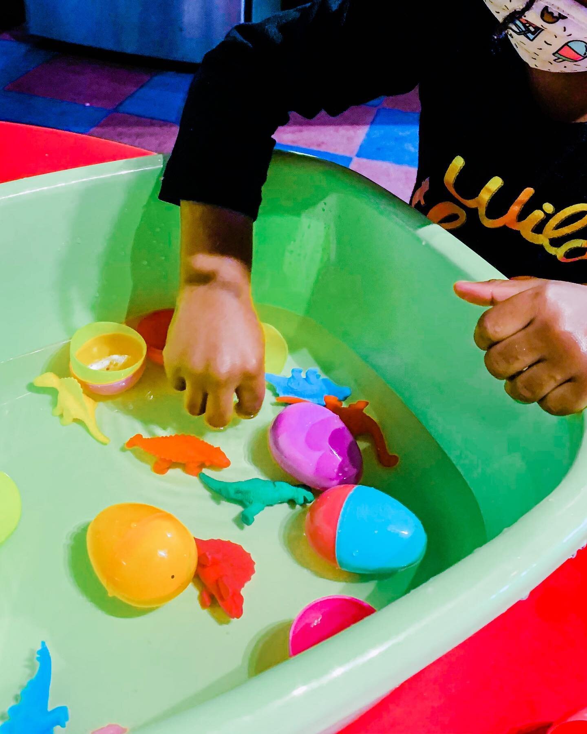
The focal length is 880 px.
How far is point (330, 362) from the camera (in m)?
0.568
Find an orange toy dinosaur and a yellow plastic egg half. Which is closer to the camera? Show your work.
Orange toy dinosaur: at (356, 424), depth ≈ 51.4 cm
Yellow plastic egg half: at (142, 554), depth ≈ 41.6 cm
Depths: 41.6 < 51.4
Closer: yellow plastic egg half
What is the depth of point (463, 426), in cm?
49.4
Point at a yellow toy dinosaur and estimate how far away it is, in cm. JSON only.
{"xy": [72, 403], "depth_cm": 50.8}
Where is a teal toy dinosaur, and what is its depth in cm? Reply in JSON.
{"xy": [257, 494], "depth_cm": 47.6}
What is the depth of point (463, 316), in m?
0.482
